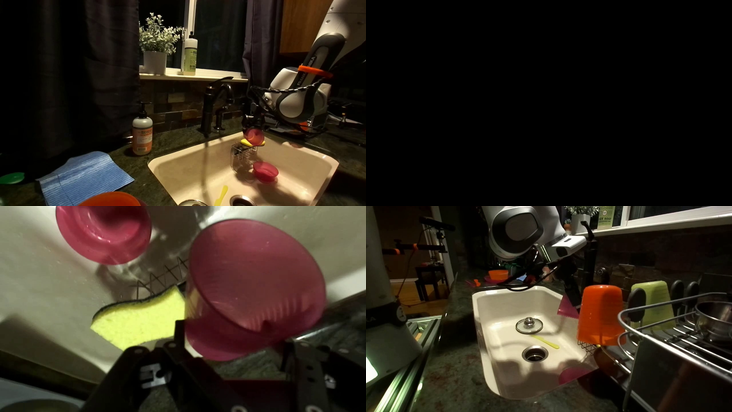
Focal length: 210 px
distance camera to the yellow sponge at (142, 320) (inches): 10.2
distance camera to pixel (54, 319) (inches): 10.7
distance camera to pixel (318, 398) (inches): 2.9
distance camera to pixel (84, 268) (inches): 13.1
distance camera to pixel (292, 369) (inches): 3.8
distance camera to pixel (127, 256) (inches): 13.0
